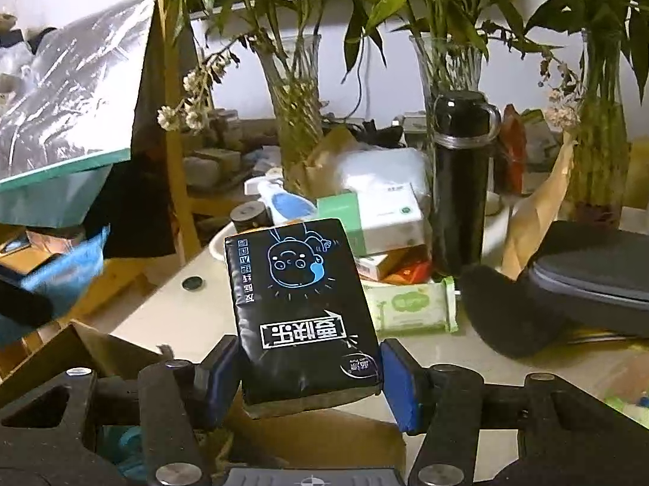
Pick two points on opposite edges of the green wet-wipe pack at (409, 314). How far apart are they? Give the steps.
Actual size ≈ 5.6 cm
Edge pixels: (409, 285), (410, 334)
Apparent size = √((410 - 409)² + (334 - 285)²) = 49 px
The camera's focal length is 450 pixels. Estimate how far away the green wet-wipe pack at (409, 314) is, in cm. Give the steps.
Distance = focal length · actual size / apparent size = 450 · 5.6 / 49 = 51.4 cm
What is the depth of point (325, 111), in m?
1.273
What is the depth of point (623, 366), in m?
0.358
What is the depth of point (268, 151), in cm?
105.5
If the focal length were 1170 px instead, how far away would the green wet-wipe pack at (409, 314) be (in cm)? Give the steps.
Distance = focal length · actual size / apparent size = 1170 · 5.6 / 49 = 133.7 cm
